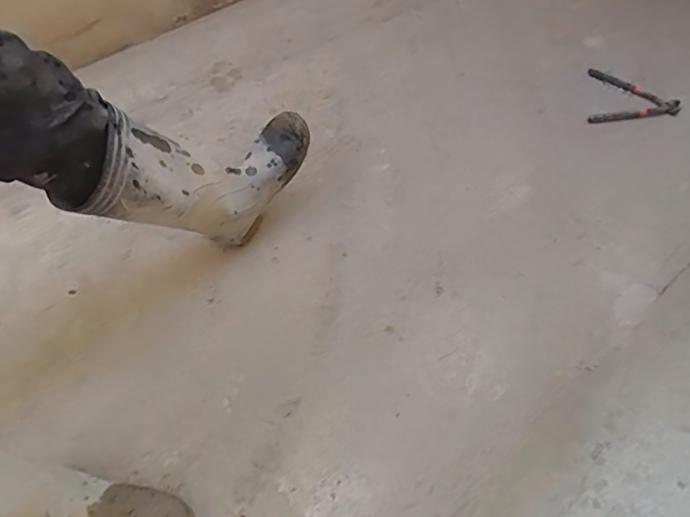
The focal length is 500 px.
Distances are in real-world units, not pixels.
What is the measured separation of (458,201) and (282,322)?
429 millimetres

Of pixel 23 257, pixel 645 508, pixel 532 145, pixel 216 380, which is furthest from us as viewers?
pixel 532 145

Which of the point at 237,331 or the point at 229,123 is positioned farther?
the point at 229,123

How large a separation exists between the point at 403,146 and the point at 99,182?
0.69 meters

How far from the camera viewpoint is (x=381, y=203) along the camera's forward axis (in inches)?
40.25

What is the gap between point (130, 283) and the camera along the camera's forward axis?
90.1 centimetres

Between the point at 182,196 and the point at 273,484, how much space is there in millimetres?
426

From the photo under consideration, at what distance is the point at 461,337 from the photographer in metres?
0.80

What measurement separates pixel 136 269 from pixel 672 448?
904mm

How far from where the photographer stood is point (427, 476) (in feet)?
2.26

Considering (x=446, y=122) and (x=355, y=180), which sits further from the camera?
(x=446, y=122)

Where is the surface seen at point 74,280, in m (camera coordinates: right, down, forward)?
(-0.480, 0.040, 0.927)

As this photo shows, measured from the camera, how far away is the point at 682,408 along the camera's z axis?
70.3cm

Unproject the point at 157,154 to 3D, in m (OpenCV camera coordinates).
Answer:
(-0.254, -0.142, 0.701)

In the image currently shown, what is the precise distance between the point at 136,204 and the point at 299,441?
39.9cm

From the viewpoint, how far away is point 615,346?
0.77 m

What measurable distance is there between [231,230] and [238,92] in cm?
49.3

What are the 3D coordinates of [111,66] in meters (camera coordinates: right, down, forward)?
(-0.537, -0.444, 1.197)

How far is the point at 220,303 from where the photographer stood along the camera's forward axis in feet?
2.88

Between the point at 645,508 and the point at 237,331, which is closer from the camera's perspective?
the point at 645,508

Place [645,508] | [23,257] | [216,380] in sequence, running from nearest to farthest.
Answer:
[645,508] → [216,380] → [23,257]

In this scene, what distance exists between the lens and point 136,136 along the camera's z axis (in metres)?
0.67

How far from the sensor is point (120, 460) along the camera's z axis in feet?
2.42
